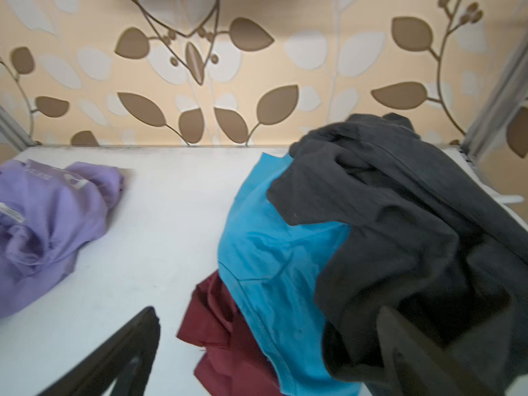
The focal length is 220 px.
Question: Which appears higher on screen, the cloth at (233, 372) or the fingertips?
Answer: The fingertips.

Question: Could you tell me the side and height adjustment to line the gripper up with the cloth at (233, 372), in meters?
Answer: Left: 0.033 m / down: 0.165 m.

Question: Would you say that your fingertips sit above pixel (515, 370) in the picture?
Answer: Yes.

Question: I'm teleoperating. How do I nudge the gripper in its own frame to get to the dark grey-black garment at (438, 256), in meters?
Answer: Right: 0.129 m / down: 0.028 m / forward: 0.066 m.

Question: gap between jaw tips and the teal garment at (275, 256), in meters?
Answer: 0.185 m.

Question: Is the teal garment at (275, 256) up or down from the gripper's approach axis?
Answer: Down.

